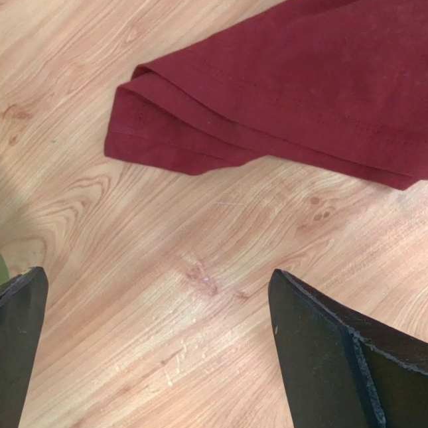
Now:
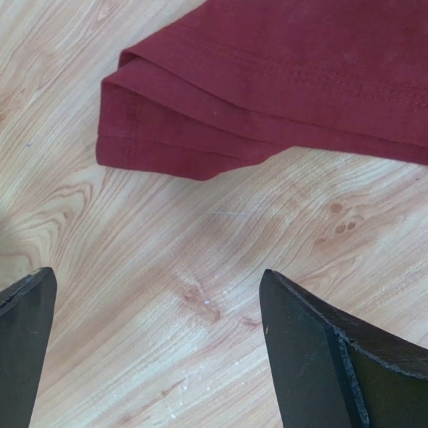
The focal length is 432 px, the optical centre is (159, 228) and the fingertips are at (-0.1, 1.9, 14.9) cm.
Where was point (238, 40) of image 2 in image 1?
[235, 68]
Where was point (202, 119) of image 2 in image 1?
[197, 127]
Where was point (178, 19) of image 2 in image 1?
[187, 47]
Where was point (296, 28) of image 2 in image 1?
[278, 66]
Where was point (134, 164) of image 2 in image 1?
[137, 158]
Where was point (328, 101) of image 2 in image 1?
[296, 123]
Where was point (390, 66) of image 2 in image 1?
[342, 103]
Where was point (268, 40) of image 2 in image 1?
[256, 72]
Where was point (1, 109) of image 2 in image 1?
[30, 109]
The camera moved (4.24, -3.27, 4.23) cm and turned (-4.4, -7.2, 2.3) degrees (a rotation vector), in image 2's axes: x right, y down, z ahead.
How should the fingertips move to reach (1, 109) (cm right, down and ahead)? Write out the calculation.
Match in image 1: (30, 109)
Lens distortion: small
Without the rotation = (30, 109) rotated by (4.4, 7.2, -2.3) degrees = (80, 81)
Parallax in x = 80 - 1 = 79 px
Pixels from centre = 80 - 159 = -79 px
Depth = (focal length · move right - pixels from centre · move ahead) / parallax = (432 · 4.24 - (-79) · 4.23) / 79 = (1831.68 - (-334.17)) / 79 = 2165.85 / 79 = 27.4 cm
Right of the camera = (x - centre x) · depth / focal length = (1 - 159) · 27.4 / 432 = -10.0 cm
Down from the camera = (y - centre y) · depth / focal length = (109 - 228) · 27.4 / 432 = -7.5 cm
Offset = (right, down, depth) - fingertips = (-10.0, -7.5, 27.4) - (-0.1, 1.9, 14.9) = (-9.9, -9.4, 12.5) cm
Would closing now pinch that exact spot? no
